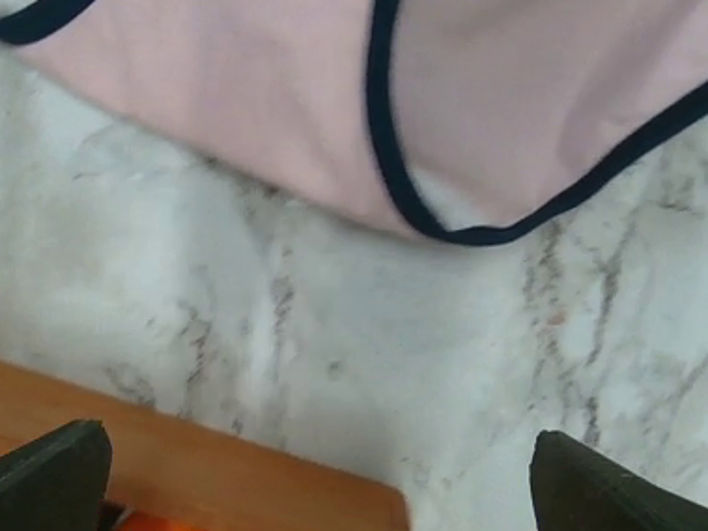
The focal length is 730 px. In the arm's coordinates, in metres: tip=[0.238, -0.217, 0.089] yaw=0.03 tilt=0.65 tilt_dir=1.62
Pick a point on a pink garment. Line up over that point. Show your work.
Pink garment: pixel (555, 23)
Going straight down, the gripper lands at: (327, 363)
Offset right in the picture ≈ 0.063 m
Offset up in the picture ≈ 0.095 m
Picture right, in the arm's axes = (cos(yaw), sin(yaw)) = (cos(0.03), sin(0.03)) = (1.000, 0.030)
Picture up, in the arm's axes = (-sin(yaw), cos(yaw)) = (-0.030, 1.000)
Move = offset right · picture right + offset up · picture up = 0.063 · (1.000, 0.030) + 0.095 · (-0.030, 1.000) = (0.060, 0.097) m
New position = tip + move = (0.238, -0.217) + (0.060, 0.097) = (0.298, -0.120) m
Length of the move = √(0.060² + 0.097²) = 0.114 m
Lined up already (within 0.02 m)? 0.114 ≥ 0.02, so no
